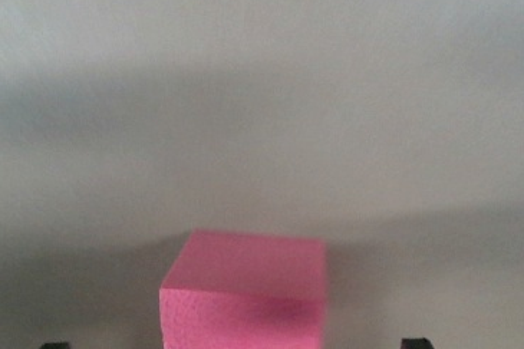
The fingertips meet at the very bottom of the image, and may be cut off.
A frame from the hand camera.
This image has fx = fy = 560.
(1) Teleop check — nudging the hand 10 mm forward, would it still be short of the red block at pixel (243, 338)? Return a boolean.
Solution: true
